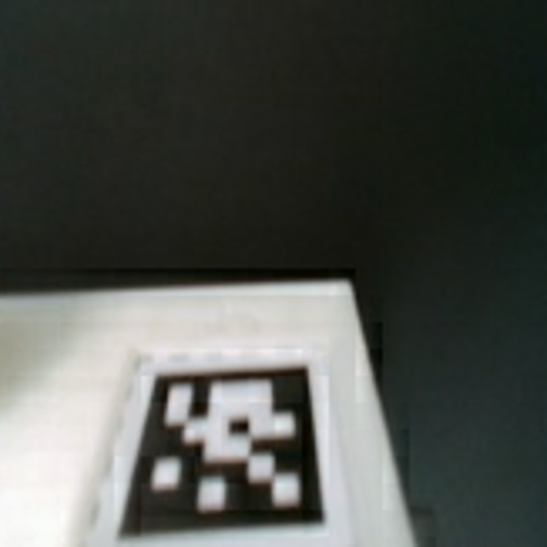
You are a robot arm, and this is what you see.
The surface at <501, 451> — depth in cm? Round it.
11
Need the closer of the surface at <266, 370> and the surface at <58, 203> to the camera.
surface at <266, 370>
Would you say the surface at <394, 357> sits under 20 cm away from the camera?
yes
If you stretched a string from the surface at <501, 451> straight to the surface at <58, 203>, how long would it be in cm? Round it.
9
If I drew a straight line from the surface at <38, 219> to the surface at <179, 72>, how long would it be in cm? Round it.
3
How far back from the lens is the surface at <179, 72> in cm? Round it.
9
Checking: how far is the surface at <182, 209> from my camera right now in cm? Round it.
10
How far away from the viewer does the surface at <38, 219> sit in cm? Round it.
10
